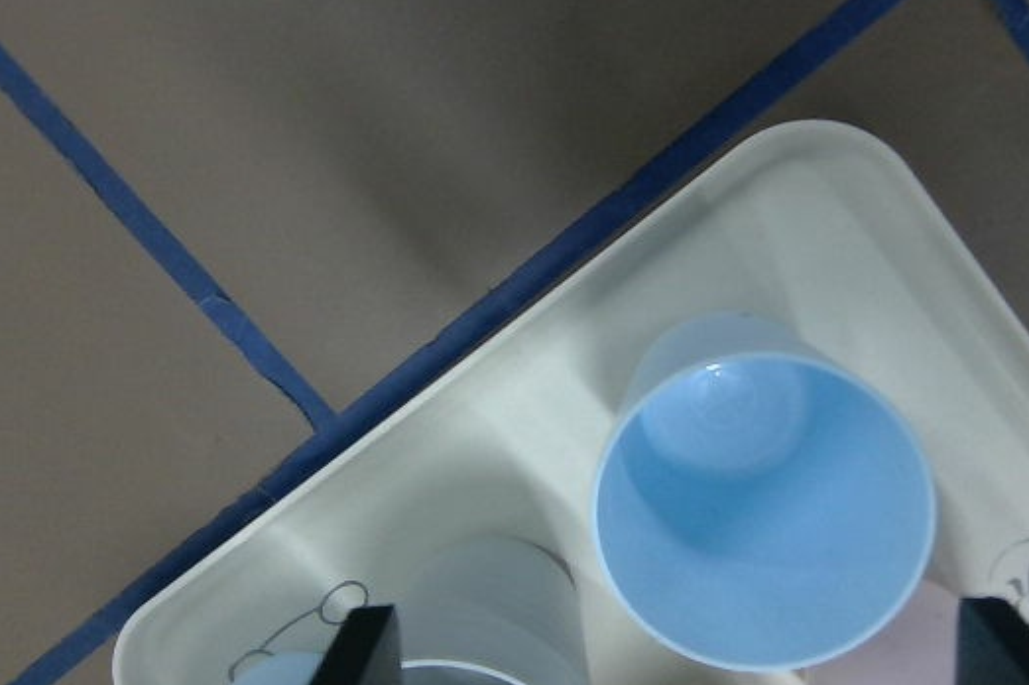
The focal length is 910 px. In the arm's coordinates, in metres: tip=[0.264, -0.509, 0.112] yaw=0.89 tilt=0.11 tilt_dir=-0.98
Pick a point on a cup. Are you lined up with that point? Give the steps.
Cup: pixel (764, 508)
Going straight down, the gripper lands at: (656, 420)
Gap right in the image ≈ 0.029 m
Gap up in the image ≈ -0.019 m
Image right, in the arm's axes = (cos(yaw), sin(yaw)) = (cos(0.89), sin(0.89)) = (0.629, 0.777)
Image up, in the arm's axes = (-sin(yaw), cos(yaw)) = (-0.777, 0.629)
Move = gap right × image right + gap up × image up = 0.029 × (0.629, 0.777) + (-0.019) × (-0.777, 0.629) = (0.033, 0.011) m
Goal = tip + move = (0.264, -0.509) + (0.033, 0.011) = (0.297, -0.498) m
Distance to move = √(0.033² + 0.011²) = 0.035 m
Lined up (within 0.02 m)? 0.035 ≥ 0.02, so no
